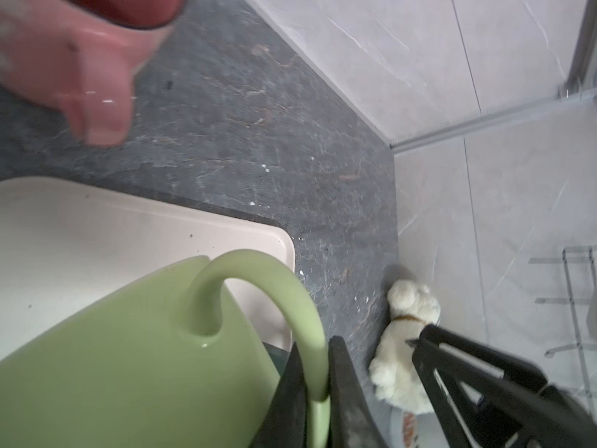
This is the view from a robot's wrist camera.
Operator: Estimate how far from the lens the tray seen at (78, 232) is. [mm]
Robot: 197
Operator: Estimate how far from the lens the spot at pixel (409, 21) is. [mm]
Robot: 383
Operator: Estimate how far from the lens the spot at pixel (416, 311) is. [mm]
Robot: 524
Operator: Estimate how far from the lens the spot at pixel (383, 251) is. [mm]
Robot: 590
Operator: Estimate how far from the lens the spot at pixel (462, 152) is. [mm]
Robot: 636
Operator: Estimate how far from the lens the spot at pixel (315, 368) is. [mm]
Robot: 73
